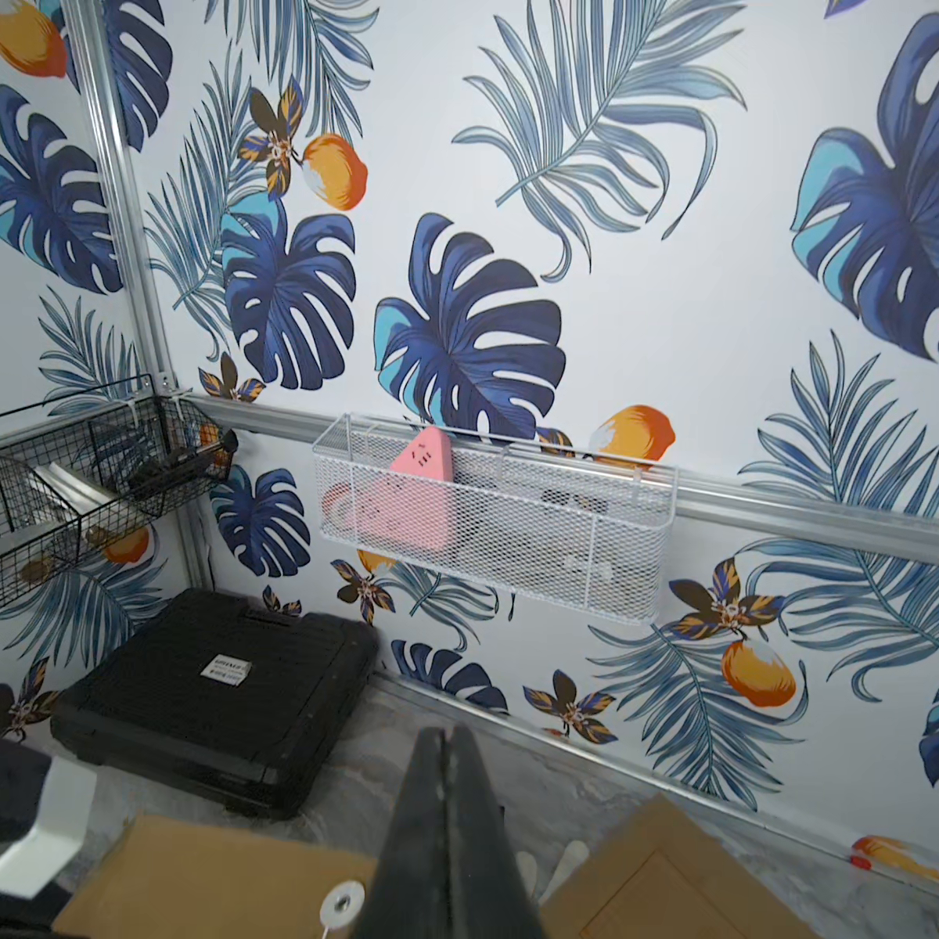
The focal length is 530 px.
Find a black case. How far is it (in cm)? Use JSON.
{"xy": [240, 741], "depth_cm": 65.3}
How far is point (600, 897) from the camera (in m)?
0.567
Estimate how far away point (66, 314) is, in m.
0.714
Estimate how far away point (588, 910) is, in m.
0.557
